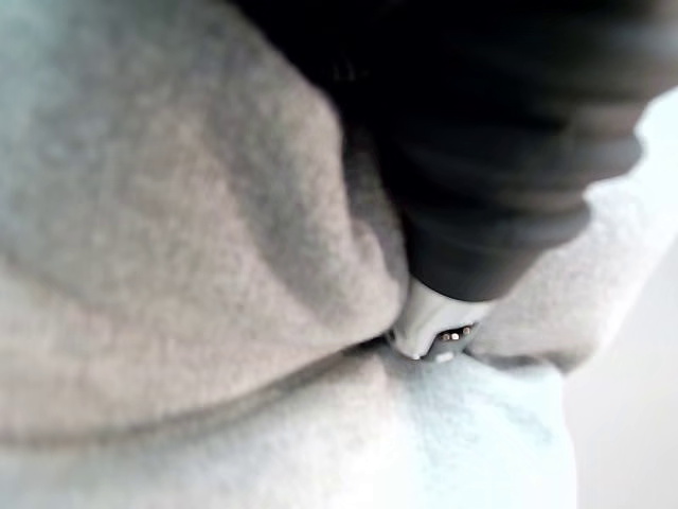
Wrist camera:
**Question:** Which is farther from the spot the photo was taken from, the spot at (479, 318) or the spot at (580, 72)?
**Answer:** spot at (479, 318)

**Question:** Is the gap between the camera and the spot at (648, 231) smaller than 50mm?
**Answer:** No

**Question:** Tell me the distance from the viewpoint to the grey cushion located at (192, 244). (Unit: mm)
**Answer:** 56

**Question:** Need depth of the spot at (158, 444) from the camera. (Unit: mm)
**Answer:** 64

